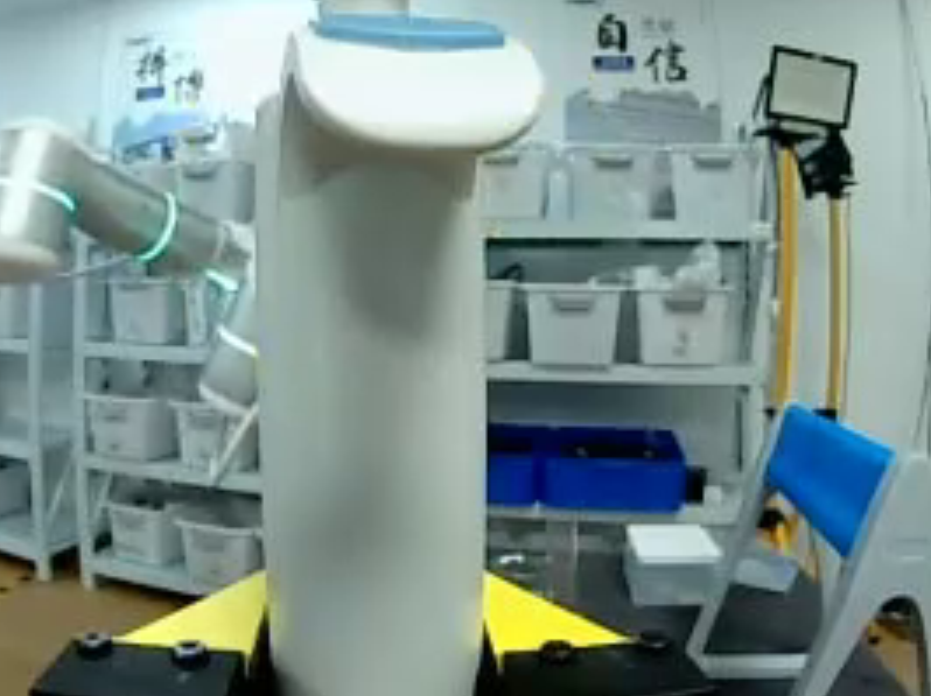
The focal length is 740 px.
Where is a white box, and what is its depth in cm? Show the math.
Location: (568, 316)
Opposite edges: (530, 325), (617, 325)
Apparent span = 617 - 530 = 87 px
Physical span: about 25.1 cm
Depth = focal length * physical span / apparent span = 740 * 25.1 / 87 = 213.5 cm
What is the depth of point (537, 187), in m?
2.166
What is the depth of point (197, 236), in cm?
97.9
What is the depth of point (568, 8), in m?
2.640
